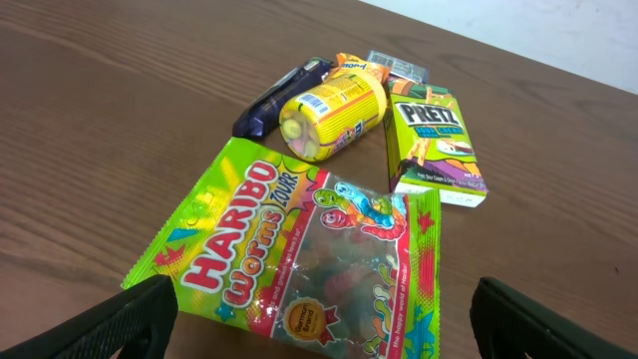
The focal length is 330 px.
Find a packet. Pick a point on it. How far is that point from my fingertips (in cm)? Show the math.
Where the fingertips would meet: at (318, 294), depth ≈ 9.5 cm
Packet: at (297, 255), depth ≈ 20.7 cm
Ahead = object depth - fingertip depth = 20.7 - 9.5 = 11.2 cm
Right of the fingertips ≈ -1.5 cm
Down from the fingertips ≈ 1.5 cm
Straight-line distance = √(ahead² + right² + down²) = √(11.2² + (-1.5)² + 1.5²) = 11.4 cm
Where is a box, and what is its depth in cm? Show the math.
Pixel: (431, 150)
Edges: (387, 147), (469, 139)
Size in the image = √((469 - 387)² + (147 - 139)²) = 82 px
Actual size ≈ 7.7 cm
Distance from the camera = focal length · actual size / size in the image = 330 · 7.7 / 82 = 31.0 cm
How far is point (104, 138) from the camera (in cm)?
26.0
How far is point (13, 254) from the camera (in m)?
0.194
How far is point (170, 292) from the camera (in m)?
0.098
